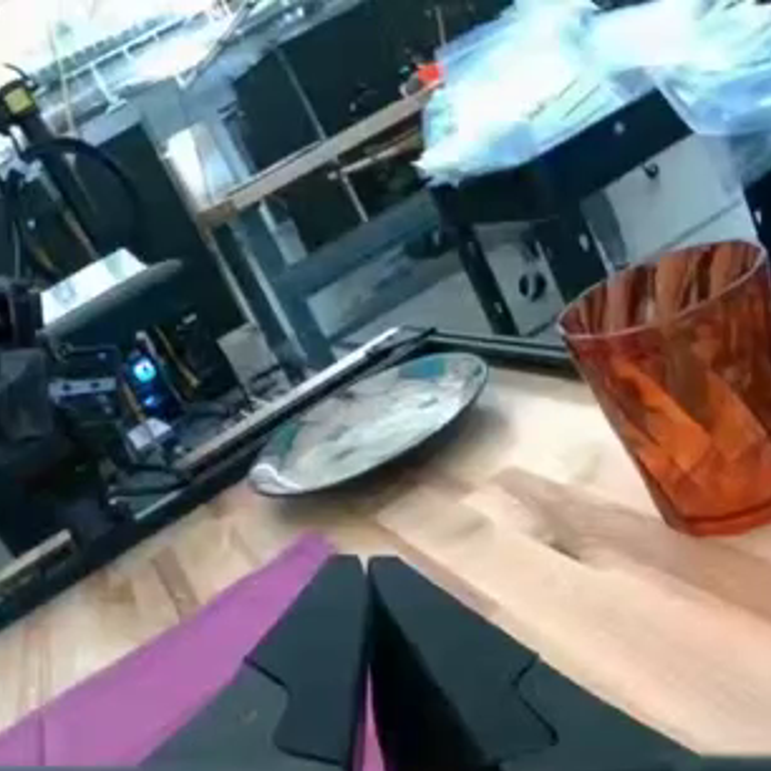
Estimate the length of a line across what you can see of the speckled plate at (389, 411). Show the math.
Actual size ~ 21.6 cm
Edge pixels: (250, 483), (485, 365)
Apparent size = sqrt((485 - 250)**2 + (483 - 365)**2) = 263 px
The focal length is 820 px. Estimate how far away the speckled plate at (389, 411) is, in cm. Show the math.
Distance from the camera = focal length * actual size / apparent size = 820 * 21.6 / 263 = 67.3 cm
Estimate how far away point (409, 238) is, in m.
1.886
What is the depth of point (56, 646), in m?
0.637
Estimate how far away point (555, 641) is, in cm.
37.4
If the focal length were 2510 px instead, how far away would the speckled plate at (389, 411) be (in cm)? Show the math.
Distance from the camera = focal length * actual size / apparent size = 2510 * 21.6 / 263 = 206.1 cm
